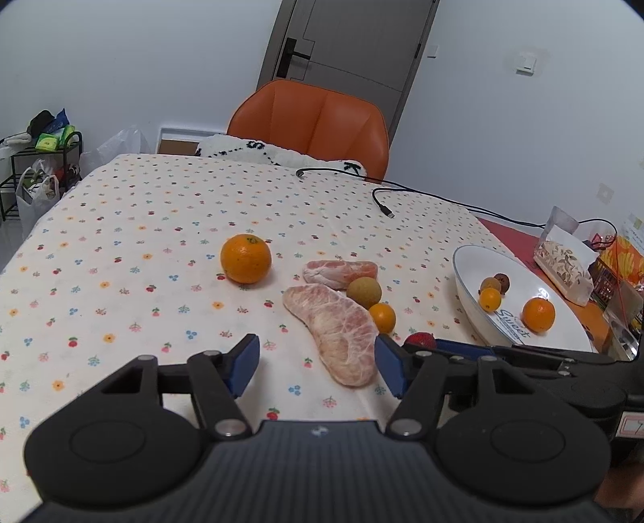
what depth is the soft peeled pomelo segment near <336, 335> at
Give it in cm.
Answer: Roughly 19.0 cm from the viewpoint.
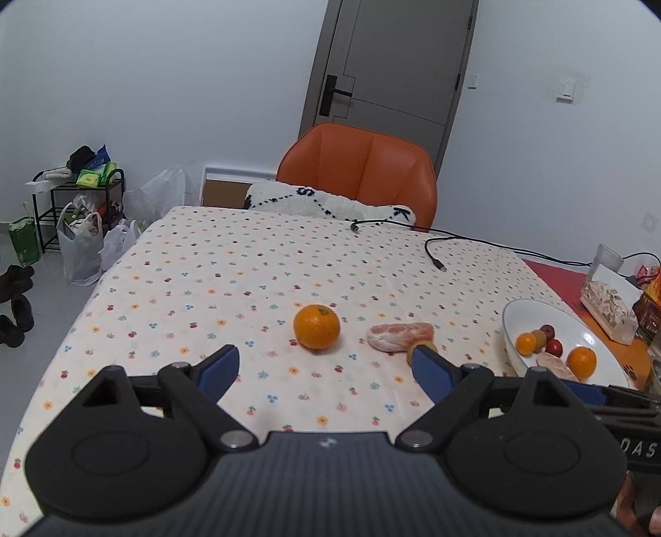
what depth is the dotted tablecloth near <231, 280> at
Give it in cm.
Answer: Roughly 31.8 cm from the viewpoint.
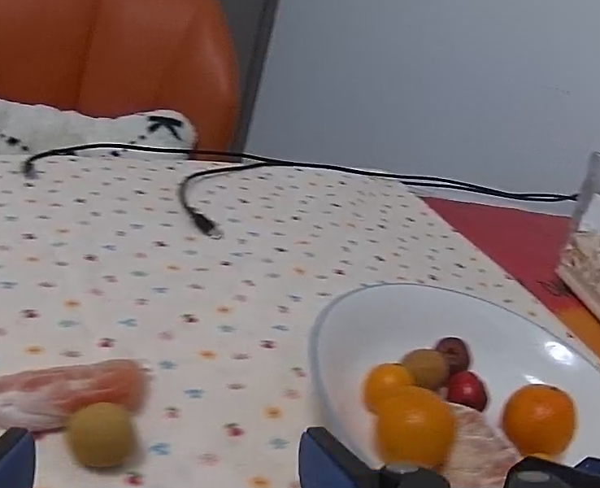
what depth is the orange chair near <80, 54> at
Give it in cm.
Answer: Roughly 83.4 cm from the viewpoint.
